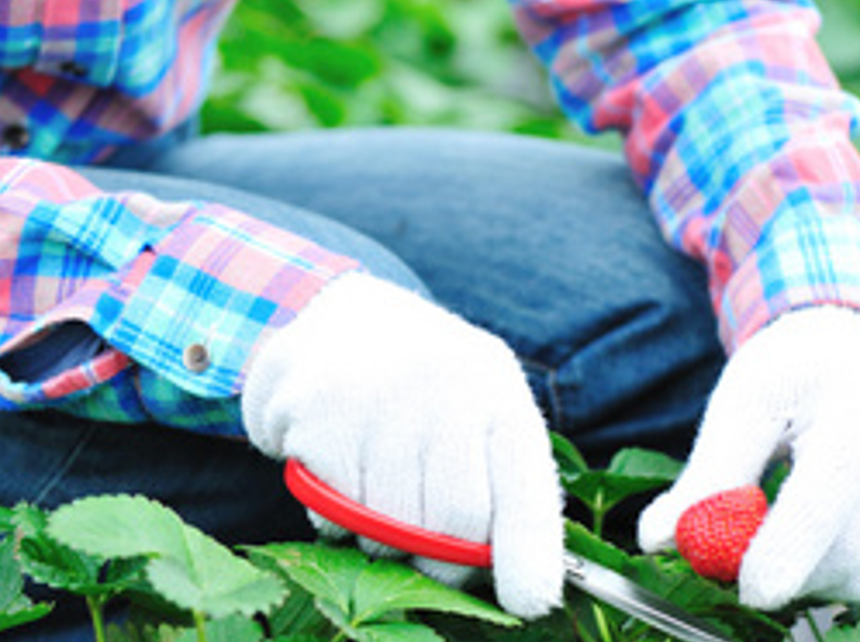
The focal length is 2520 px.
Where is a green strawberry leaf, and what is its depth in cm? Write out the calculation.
Pixel: (367, 585)
Edges: (253, 553), (516, 623)
Apparent span = √((516 - 253)² + (623 - 553)²) = 272 px
Actual span ≈ 9.3 cm
Depth = focal length · actual span / apparent span = 2520 · 9.3 / 272 = 86.2 cm
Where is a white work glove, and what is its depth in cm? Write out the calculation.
Pixel: (416, 429)
Edges: (291, 322), (561, 553)
Apparent span = √((561 - 291)² + (553 - 322)²) = 355 px
Actual span ≈ 12.6 cm
Depth = focal length · actual span / apparent span = 2520 · 12.6 / 355 = 89.4 cm
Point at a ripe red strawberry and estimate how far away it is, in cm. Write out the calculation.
Pixel: (720, 533)
Edges: (695, 571), (754, 488)
Apparent span = √((754 - 695)² + (571 - 488)²) = 102 px
Actual span ≈ 3.6 cm
Depth = focal length · actual span / apparent span = 2520 · 3.6 / 102 = 88.9 cm
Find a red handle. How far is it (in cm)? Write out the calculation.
Pixel: (381, 522)
Edges: (288, 484), (492, 564)
Apparent span = √((492 - 288)² + (564 - 484)²) = 219 px
Actual span ≈ 7.8 cm
Depth = focal length · actual span / apparent span = 2520 · 7.8 / 219 = 89.8 cm
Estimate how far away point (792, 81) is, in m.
1.108
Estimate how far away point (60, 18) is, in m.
1.025
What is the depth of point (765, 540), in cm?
89.6
